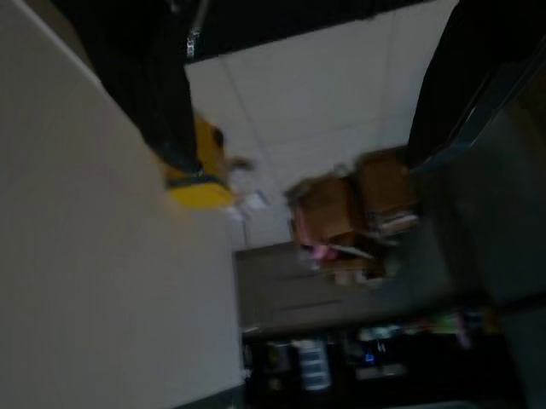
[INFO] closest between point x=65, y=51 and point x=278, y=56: Point x=65, y=51.
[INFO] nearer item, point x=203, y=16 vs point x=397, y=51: Point x=203, y=16.
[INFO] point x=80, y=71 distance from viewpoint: 821 mm.
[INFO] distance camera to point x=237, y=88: 1019 mm.
